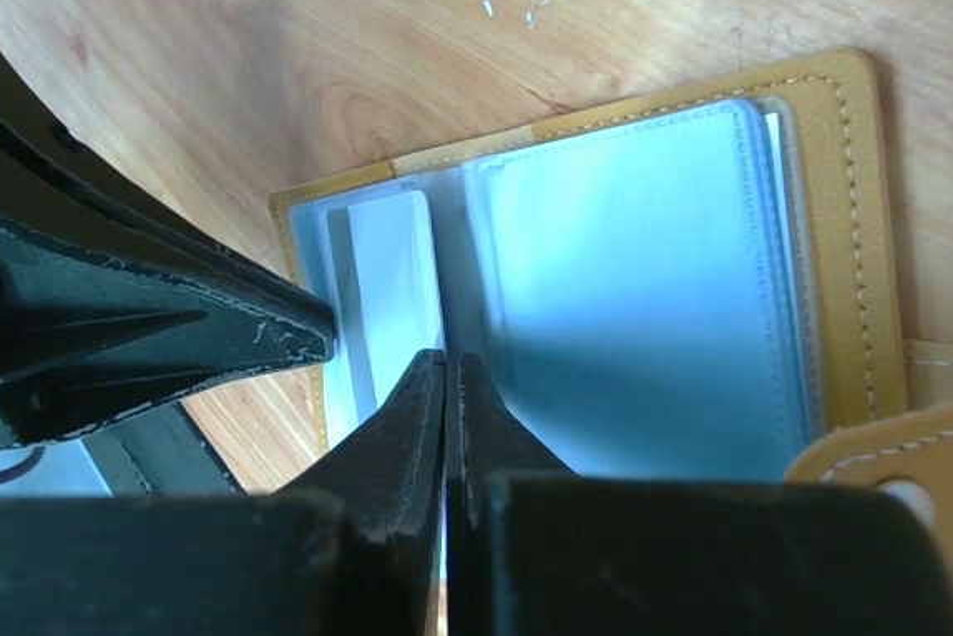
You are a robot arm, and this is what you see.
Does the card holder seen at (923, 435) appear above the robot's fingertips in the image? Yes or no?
No

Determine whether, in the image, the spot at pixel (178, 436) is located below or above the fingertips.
Below

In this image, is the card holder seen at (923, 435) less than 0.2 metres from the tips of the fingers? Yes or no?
Yes

